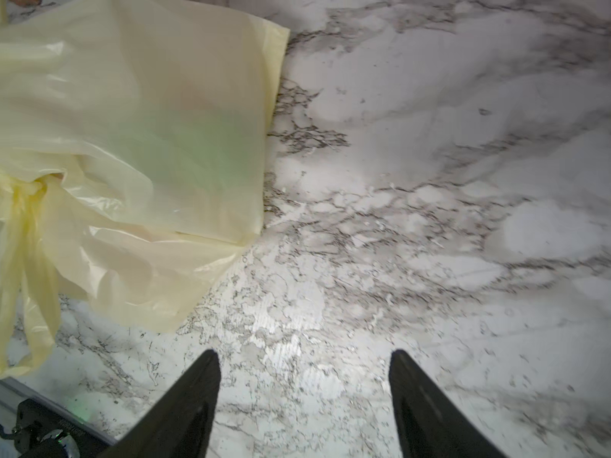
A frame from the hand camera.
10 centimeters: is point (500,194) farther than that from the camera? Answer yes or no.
Yes.
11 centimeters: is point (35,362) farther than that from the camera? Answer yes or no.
Yes.
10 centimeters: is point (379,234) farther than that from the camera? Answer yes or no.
Yes.
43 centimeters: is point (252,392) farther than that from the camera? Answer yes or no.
No.
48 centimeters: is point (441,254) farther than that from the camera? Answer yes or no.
No.
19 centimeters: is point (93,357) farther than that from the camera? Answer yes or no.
Yes.
